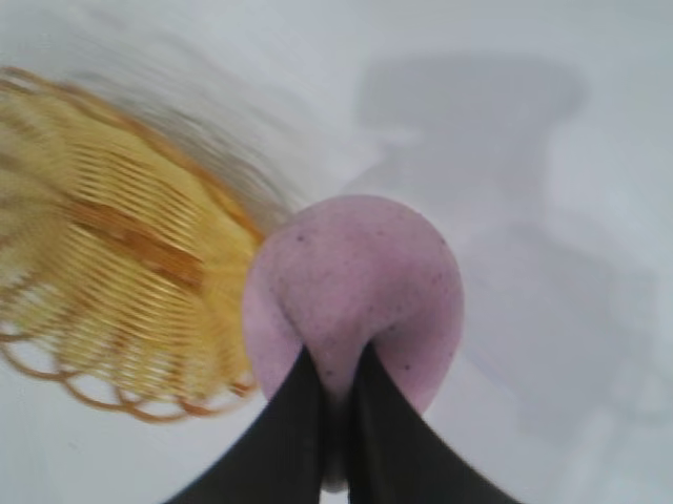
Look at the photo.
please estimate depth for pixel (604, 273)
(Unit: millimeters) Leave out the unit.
214
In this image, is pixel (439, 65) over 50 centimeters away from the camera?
no
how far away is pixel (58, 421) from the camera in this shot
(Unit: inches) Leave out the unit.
11
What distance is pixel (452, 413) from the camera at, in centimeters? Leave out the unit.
24
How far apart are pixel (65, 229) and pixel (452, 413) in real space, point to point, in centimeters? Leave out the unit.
19
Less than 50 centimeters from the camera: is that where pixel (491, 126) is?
yes
